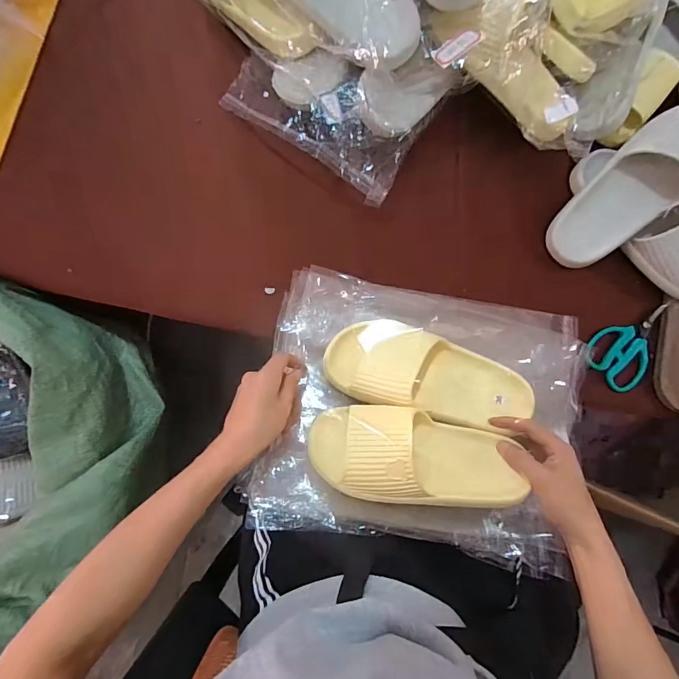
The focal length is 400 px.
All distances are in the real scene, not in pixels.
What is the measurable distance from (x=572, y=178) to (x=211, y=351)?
2.137 ft

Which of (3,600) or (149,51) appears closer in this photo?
(3,600)

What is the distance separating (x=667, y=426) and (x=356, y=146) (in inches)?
33.84

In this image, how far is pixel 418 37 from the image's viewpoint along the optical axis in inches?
19.66

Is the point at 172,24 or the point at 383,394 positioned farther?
the point at 172,24

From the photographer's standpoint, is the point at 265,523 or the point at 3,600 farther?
the point at 3,600

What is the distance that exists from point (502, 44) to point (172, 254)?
48.6 centimetres

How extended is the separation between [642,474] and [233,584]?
2.945 feet

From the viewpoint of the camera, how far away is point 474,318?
549 millimetres

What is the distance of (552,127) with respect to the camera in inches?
21.24

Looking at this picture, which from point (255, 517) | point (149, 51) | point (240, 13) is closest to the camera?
point (255, 517)

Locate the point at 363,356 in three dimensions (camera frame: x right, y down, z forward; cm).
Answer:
(2.9, 2.1, 46.3)

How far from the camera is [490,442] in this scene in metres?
0.447

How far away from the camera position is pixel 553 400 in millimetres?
519

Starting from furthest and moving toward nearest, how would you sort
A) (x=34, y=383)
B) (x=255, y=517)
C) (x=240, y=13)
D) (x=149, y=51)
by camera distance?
(x=149, y=51)
(x=240, y=13)
(x=34, y=383)
(x=255, y=517)

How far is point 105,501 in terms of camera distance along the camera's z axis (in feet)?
1.668

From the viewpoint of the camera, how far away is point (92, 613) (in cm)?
30.3

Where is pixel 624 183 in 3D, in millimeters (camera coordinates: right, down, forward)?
(384, -209, 538)

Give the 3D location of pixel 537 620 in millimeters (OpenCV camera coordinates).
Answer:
(249, 355, 479)

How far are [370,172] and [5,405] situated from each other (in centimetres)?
59.1

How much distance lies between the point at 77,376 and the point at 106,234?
18.5 cm

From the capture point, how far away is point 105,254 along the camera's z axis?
20.45 inches

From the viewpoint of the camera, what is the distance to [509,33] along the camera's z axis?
491 millimetres
